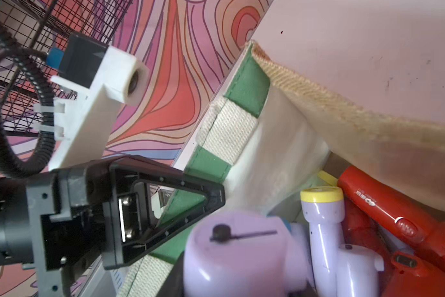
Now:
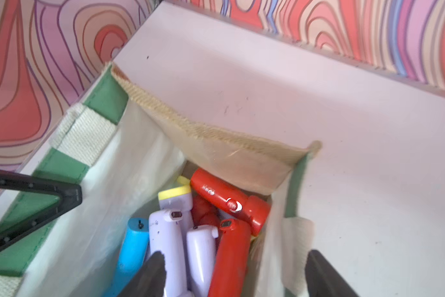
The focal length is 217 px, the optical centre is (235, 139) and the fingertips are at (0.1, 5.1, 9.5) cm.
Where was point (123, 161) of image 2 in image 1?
[264, 157]
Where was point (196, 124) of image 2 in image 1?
[385, 119]
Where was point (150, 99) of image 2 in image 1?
[301, 82]
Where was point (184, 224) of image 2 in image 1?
[334, 240]
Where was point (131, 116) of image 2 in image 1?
[273, 104]
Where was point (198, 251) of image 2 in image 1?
[352, 282]
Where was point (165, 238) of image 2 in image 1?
[313, 255]
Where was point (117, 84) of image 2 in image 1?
[258, 68]
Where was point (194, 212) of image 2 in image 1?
[345, 225]
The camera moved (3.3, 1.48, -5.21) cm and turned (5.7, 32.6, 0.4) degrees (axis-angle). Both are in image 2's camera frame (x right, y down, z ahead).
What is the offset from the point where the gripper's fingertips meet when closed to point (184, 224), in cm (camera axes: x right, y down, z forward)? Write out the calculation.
In image 1: (334, 240)
Lens distortion: small
With the camera's turn undone = (334, 240) rotated by (-5.7, -32.6, -0.4) degrees = (206, 258)
Parallax in y = 258 - 224 = 34 px
Pixels from centre = 258 - 139 = 119 px
Depth = (focal length * move down - pixels from centre * move ahead) / parallax = (217 * 1.48 - 119 * (-5.21)) / 34 = (321.16 - (-619.99)) / 34 = 941.15 / 34 = 27.7 cm
Right of the camera ≈ -6.5 cm
Down from the camera ≈ 10.1 cm
Offset = (right, down, depth) - fingertips = (-6.5, 10.1, 27.7) - (0.1, 5.1, 9.5) = (-6.6, 5.0, 18.2) cm
Between the fingers? no
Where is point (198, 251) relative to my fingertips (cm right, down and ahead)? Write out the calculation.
In image 1: (352, 282)
Lens distortion: small
With the camera's turn undone = (352, 282) rotated by (-5.7, -32.6, -0.4) degrees = (223, 294)
Parallax in y = 294 - 251 = 43 px
Pixels from centre = 294 - 139 = 155 px
Depth = (focal length * move down - pixels from centre * move ahead) / parallax = (217 * 1.48 - 155 * (-5.21)) / 43 = (321.16 - (-807.55)) / 43 = 1128.71 / 43 = 26.2 cm
Right of the camera ≈ -4.5 cm
Down from the camera ≈ 12.6 cm
Offset = (right, down, depth) - fingertips = (-4.5, 12.6, 26.2) - (0.1, 5.1, 9.5) = (-4.6, 7.5, 16.7) cm
Between the fingers? no
